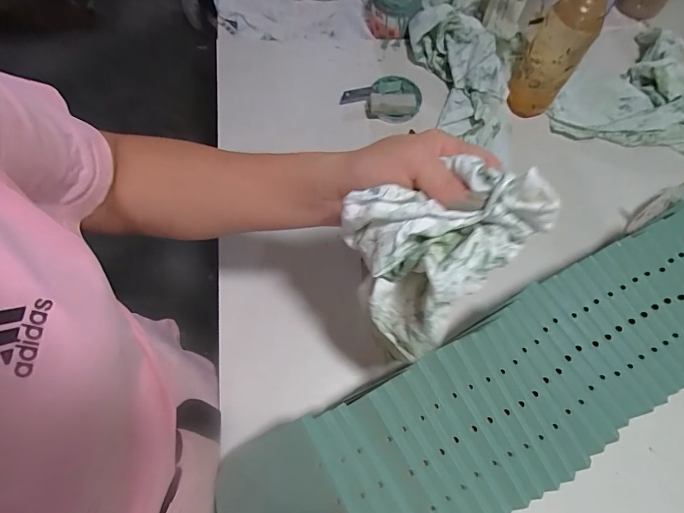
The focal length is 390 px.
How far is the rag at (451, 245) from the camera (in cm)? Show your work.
Edges: (536, 169), (379, 331)
Actual span ≈ 16.5 cm
Span in the image = √((536 − 379)² + (331 − 169)²) = 226 px
Depth = focal length × actual span / span in the image = 390 × 16.5 / 226 = 28.5 cm
